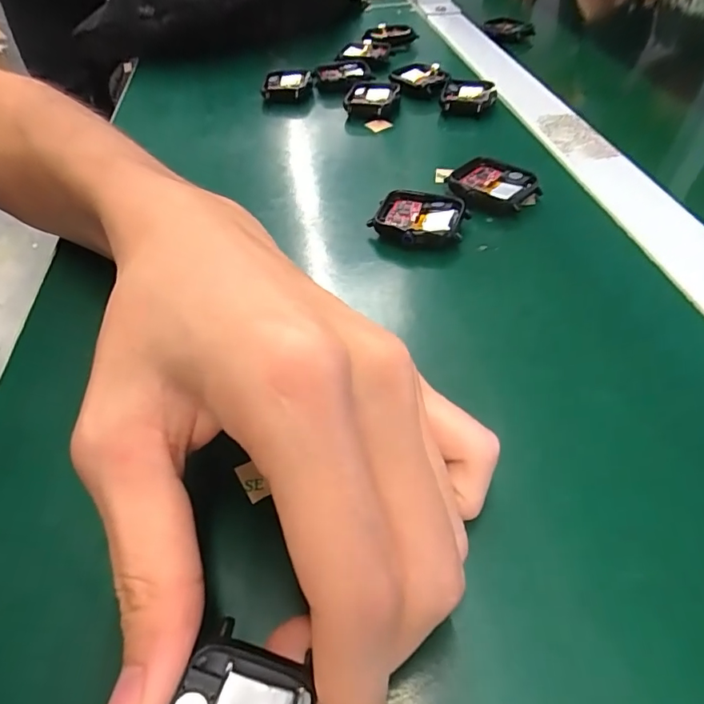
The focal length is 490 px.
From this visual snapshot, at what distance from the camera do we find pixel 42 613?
0.467 ft

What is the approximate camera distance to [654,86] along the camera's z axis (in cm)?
134.8

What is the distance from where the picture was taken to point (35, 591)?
14.7 centimetres

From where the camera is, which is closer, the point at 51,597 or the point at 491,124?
the point at 51,597

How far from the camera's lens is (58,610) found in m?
0.14

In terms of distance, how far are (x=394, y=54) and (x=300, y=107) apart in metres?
0.13

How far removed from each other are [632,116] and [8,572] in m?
1.79

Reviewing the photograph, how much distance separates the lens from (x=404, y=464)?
10.7cm

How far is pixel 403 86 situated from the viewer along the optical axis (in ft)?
1.24

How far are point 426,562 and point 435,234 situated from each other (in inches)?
6.75

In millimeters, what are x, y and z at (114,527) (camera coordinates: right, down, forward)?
(-54, 40, 111)

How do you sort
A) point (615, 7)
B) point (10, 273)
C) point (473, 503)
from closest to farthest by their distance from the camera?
point (473, 503), point (615, 7), point (10, 273)

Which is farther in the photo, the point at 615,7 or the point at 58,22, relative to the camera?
the point at 615,7

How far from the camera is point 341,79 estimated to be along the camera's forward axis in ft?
1.25

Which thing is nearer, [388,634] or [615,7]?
[388,634]

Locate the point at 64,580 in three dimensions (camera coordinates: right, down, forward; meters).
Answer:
(-0.087, 0.069, 0.148)

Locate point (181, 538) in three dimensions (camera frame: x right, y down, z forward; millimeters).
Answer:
(-39, 43, 112)

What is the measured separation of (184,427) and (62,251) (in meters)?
0.18

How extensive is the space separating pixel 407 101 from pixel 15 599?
38.4 cm

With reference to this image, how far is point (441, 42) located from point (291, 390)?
479 millimetres

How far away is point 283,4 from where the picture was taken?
16.32 inches

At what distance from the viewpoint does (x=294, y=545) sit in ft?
0.31

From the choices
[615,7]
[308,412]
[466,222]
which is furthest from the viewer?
[615,7]
